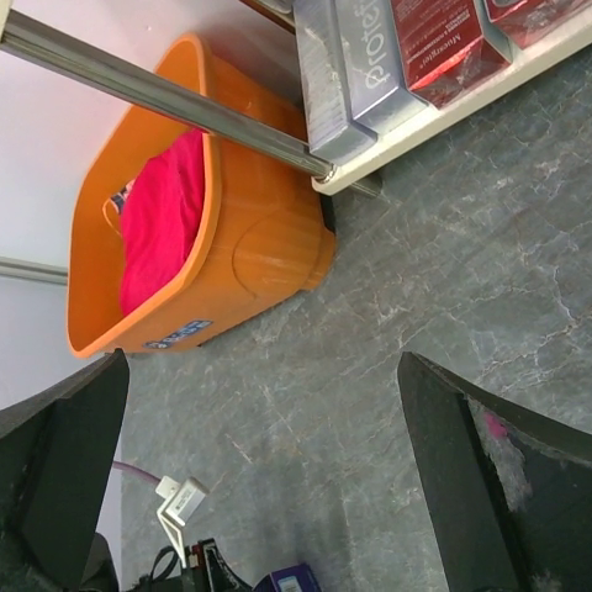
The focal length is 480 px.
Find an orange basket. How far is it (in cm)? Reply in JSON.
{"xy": [264, 246], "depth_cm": 44.1}
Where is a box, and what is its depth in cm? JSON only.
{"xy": [453, 48], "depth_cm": 30.4}
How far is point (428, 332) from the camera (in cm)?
40.6
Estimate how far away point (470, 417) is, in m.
0.10
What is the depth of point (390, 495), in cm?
41.1
